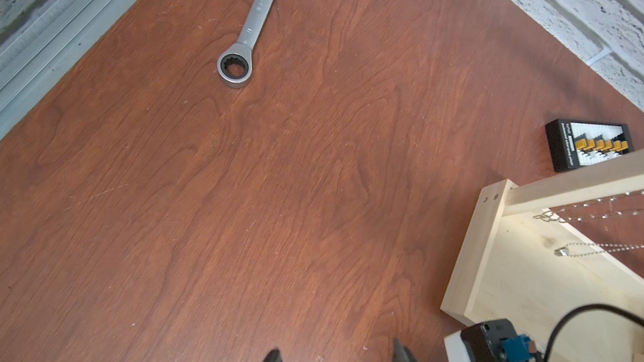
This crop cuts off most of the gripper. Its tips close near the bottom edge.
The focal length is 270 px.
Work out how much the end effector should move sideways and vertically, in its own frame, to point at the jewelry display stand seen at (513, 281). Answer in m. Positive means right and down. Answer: (0.203, 0.134)
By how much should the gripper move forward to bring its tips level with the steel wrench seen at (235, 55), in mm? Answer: 246
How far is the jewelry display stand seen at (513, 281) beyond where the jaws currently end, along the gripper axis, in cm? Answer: 18.6
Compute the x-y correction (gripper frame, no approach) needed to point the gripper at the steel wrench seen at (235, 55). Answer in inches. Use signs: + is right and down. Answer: (-4.2, -3.5)
